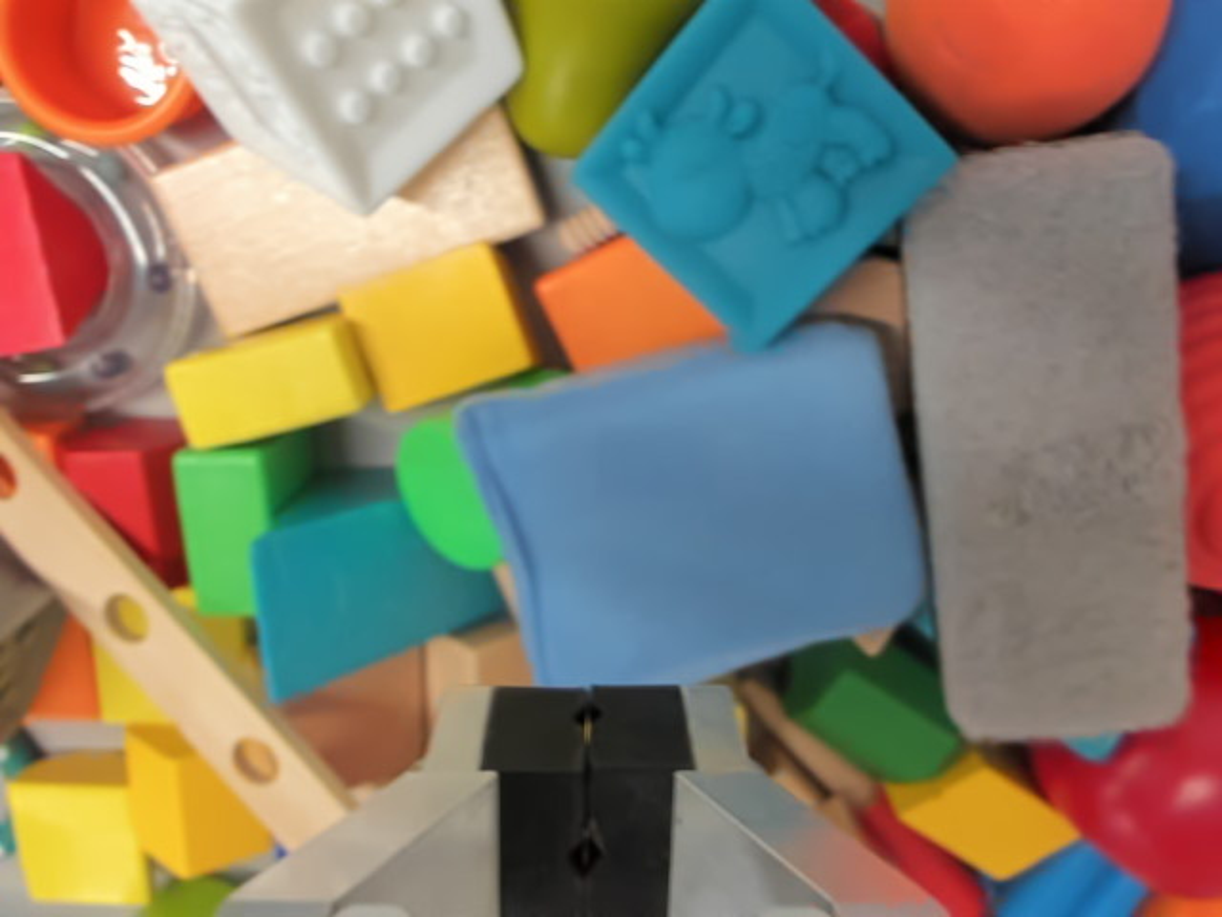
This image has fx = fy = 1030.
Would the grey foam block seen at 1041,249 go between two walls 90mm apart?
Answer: Yes.
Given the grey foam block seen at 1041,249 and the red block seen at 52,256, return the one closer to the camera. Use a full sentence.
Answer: Checking the grey foam block seen at 1041,249 against the red block seen at 52,256, the one with less depth is the grey foam block.
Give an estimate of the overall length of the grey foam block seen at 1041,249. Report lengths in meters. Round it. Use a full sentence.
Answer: The estimate for the length of the grey foam block seen at 1041,249 is 0.12m.
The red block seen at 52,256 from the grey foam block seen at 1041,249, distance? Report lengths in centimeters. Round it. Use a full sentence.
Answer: The straight-line distance between the red block seen at 52,256 and the grey foam block seen at 1041,249 is 21cm.
